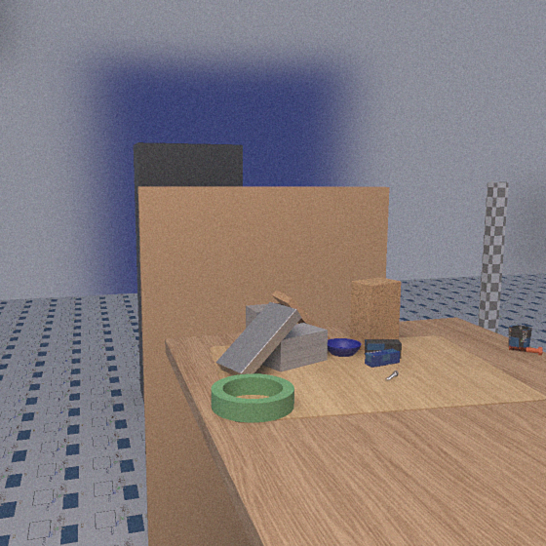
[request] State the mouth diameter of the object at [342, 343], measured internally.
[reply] 5.8 centimeters
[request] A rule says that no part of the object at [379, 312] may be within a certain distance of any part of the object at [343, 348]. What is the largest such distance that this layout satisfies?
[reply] 0.8 centimeters
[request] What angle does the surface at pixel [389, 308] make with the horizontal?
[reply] 90°
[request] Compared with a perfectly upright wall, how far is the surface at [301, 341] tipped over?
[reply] 1°
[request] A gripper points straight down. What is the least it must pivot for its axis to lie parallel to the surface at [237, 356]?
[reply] 52°
